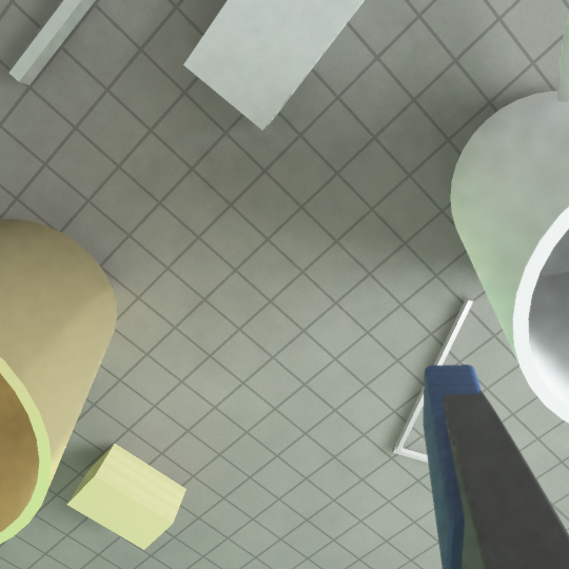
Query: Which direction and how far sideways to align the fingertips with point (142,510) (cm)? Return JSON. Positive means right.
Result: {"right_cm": -5.9}
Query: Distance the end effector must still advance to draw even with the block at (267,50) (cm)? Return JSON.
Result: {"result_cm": 8.7}
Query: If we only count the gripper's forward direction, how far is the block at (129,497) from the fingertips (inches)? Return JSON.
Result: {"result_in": 3.3}
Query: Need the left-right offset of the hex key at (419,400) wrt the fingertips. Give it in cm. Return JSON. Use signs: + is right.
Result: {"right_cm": 5.2}
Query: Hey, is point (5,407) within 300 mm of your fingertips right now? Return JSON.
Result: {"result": true}
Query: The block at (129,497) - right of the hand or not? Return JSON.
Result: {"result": false}
